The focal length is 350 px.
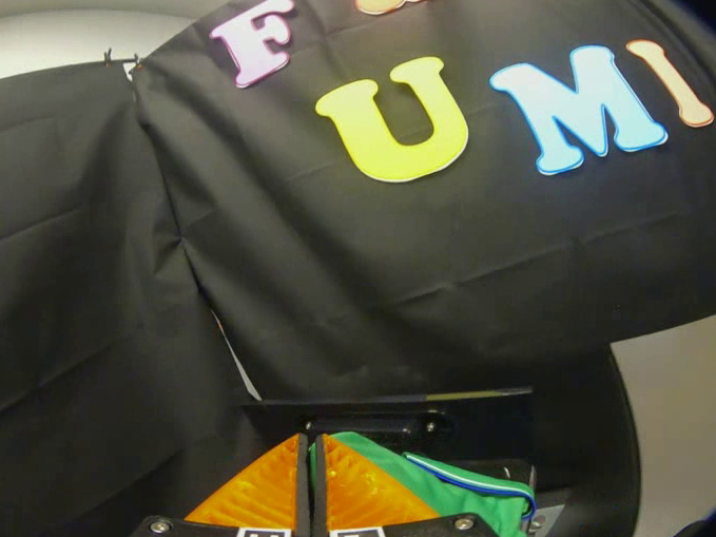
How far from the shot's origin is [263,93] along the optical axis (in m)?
0.79

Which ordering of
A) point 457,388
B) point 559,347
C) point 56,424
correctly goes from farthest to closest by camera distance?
point 457,388 → point 559,347 → point 56,424

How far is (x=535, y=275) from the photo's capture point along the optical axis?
0.71m

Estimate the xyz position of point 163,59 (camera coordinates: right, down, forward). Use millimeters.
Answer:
(-608, -827, 811)

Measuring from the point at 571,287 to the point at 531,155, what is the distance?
34.6 cm

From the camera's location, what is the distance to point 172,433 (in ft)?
2.14

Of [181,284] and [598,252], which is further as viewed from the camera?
[181,284]

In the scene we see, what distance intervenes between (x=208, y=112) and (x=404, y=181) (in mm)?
582

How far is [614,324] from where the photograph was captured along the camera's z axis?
0.67 meters

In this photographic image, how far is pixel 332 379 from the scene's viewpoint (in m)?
0.85

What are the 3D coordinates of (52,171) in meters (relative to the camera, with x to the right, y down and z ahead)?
(-0.763, -0.312, 0.589)

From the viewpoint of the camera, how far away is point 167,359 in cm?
70.8

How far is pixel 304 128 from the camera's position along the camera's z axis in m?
0.78

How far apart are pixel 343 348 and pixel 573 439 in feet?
2.50

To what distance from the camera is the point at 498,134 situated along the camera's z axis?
67.7 cm

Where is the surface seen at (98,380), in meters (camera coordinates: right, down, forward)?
(-0.566, 0.276, 0.565)

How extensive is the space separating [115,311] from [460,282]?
799 millimetres

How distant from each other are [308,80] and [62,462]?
1.19 m

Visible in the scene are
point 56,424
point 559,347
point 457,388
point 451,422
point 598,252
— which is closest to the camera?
point 451,422

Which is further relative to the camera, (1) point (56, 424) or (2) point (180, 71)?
(2) point (180, 71)

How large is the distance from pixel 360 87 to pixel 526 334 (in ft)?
2.55

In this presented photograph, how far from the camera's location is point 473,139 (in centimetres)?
69.7

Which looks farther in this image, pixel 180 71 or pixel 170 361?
pixel 180 71
